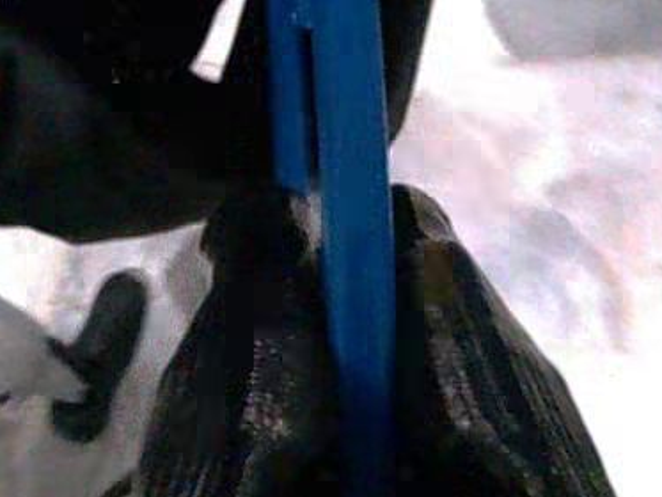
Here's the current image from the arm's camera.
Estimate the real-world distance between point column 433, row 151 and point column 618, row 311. Roughly 0.237 m
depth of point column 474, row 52 Roughly 0.769 m
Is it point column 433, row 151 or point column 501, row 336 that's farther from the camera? Point column 433, row 151
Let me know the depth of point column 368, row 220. Roughly 0.066 m
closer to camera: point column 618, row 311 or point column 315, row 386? Point column 315, row 386
